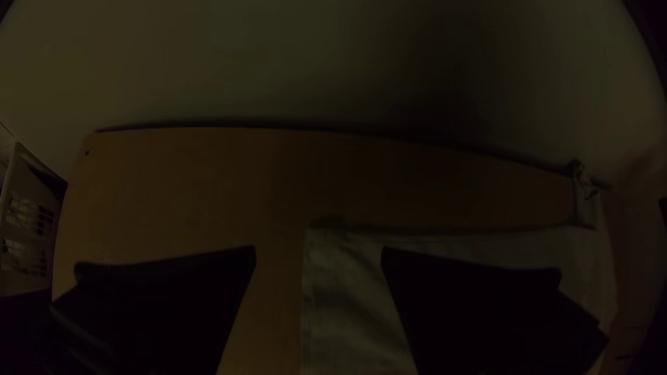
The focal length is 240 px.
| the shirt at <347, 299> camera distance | 15.4 cm. |
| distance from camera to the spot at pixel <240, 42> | 13.9 cm. |
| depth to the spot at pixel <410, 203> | 18.3 cm. |
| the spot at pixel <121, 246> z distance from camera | 15.3 cm. |
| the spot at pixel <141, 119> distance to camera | 20.3 cm. |
